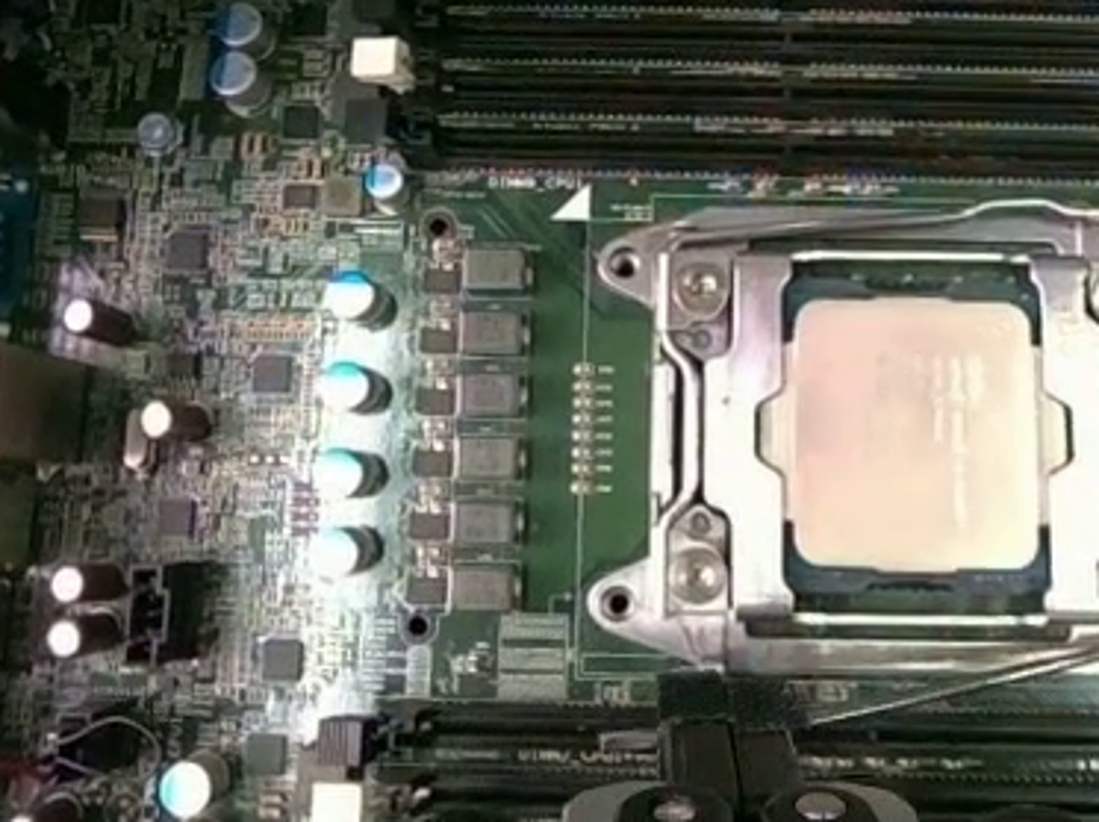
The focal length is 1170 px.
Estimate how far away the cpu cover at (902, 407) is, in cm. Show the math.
Actual size ≈ 7.4 cm
Edge pixels: (898, 216), (908, 669)
Size in the image = sqrt((908 - 898)^2 + (669 - 216)^2) = 453 px
Depth = focal length * actual size / size in the image = 1170 * 7.4 / 453 = 19.1 cm
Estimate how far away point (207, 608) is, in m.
0.19
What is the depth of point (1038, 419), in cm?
18.7
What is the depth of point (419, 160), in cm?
19.5
